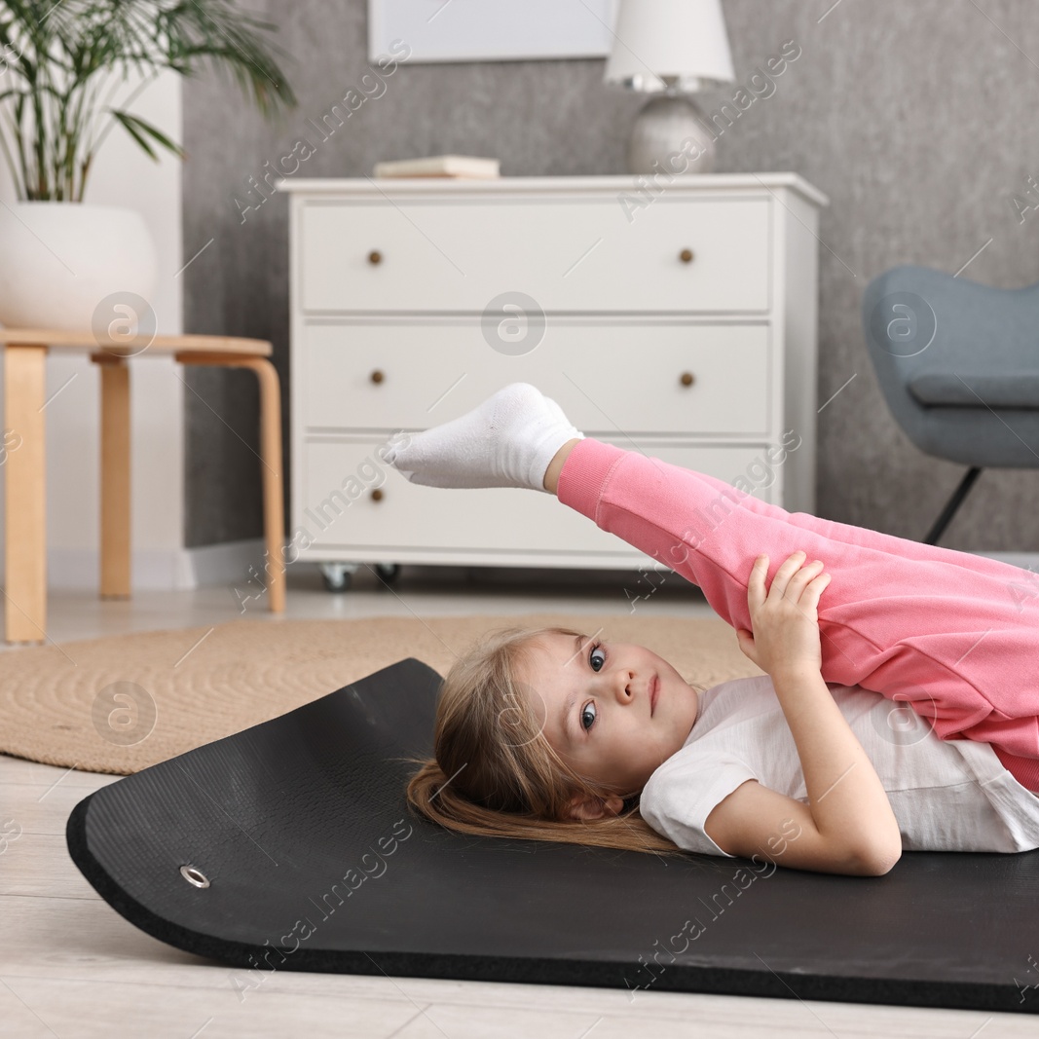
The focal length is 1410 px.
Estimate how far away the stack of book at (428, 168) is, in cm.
291.8
